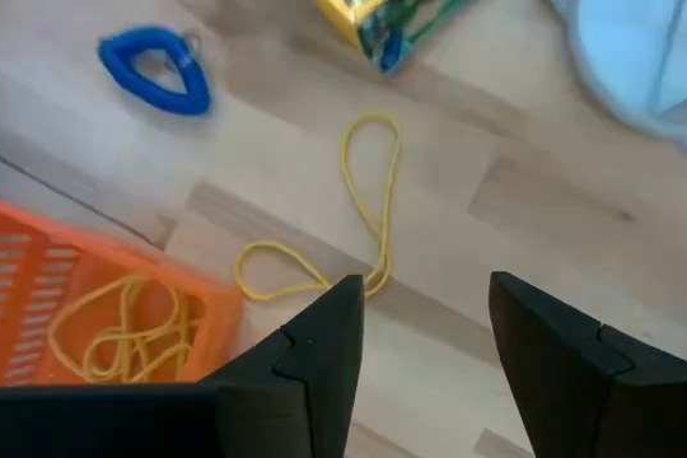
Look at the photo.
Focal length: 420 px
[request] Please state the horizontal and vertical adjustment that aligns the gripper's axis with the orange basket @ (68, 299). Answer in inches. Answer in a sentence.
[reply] The sideways and vertical offset from the gripper's axis to the orange basket @ (68, 299) is 7.1 inches left and 2.1 inches down.
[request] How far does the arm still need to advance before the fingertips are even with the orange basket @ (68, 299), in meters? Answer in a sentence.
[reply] The forward distance from the fingertips along the tool axis to the orange basket @ (68, 299) is 0.089 meters.
